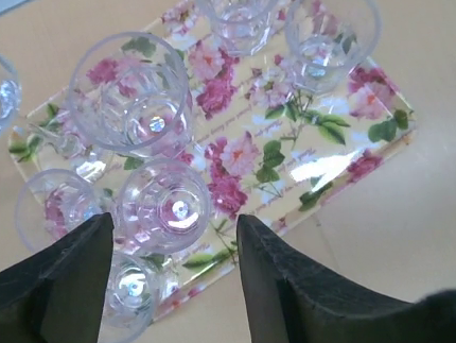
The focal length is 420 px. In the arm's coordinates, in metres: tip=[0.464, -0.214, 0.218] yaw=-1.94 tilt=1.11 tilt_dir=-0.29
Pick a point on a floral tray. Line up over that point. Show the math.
Floral tray: at (274, 154)
Spot straight below the gripper: (223, 245)
Gap right in the image ≈ 0.045 m
Gap up in the image ≈ 0.073 m
Image right, in the arm's axes = (cos(yaw), sin(yaw)) = (cos(-1.94), sin(-1.94)) = (-0.361, -0.933)
Image up, in the arm's axes = (-sin(yaw), cos(yaw)) = (0.933, -0.361)
Move = gap right × image right + gap up × image up = 0.045 × (-0.361, -0.933) + 0.073 × (0.933, -0.361) = (0.052, -0.068) m
New position = tip + move = (0.464, -0.214) + (0.052, -0.068) = (0.516, -0.282) m
Distance to move = √(0.052² + (-0.068)²) = 0.086 m
Lined up already (within 0.02 m)? 0.086 ≥ 0.02, so no
